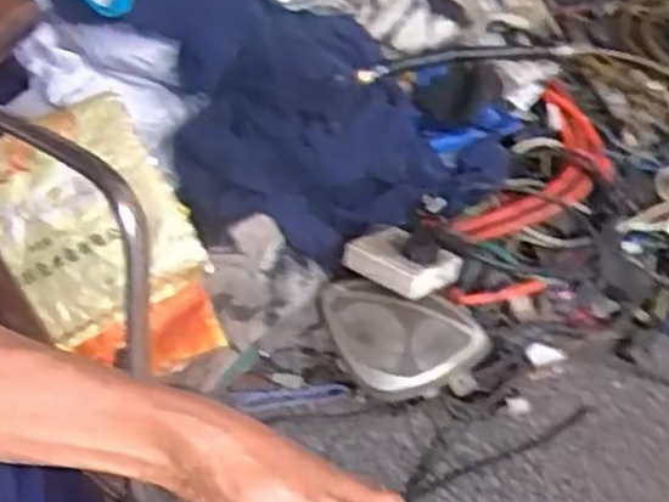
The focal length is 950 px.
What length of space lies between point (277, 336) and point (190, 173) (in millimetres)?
195

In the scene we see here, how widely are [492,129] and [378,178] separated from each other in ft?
0.574

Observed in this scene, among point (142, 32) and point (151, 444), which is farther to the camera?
point (142, 32)

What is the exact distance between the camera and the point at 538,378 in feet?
3.205

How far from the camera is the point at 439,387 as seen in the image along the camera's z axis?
942mm

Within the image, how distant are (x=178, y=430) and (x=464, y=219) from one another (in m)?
0.676

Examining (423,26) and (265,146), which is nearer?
(265,146)

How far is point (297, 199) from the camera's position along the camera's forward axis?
1.007 m

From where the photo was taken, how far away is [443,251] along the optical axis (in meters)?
0.960

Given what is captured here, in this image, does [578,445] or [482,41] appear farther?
[482,41]

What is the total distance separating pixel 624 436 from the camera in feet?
3.077

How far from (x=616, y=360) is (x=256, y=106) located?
0.468 meters

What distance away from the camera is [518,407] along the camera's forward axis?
0.956 m

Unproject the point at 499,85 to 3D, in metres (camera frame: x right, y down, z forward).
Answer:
(0.194, -0.195, 1.124)

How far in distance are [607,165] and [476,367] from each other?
0.320 meters

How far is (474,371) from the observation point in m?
0.948

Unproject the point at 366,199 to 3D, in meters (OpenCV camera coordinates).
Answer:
(0.034, -0.055, 1.015)

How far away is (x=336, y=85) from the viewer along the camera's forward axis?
1053 millimetres

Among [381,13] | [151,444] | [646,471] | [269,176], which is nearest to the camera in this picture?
[151,444]

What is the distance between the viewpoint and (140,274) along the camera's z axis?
0.593 m

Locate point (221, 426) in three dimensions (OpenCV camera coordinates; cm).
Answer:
(-4.5, 7.0, 37.9)

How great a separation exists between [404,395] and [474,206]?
0.221 meters

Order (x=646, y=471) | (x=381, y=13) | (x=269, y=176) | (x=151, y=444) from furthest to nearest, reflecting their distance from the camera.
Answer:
1. (x=381, y=13)
2. (x=269, y=176)
3. (x=646, y=471)
4. (x=151, y=444)
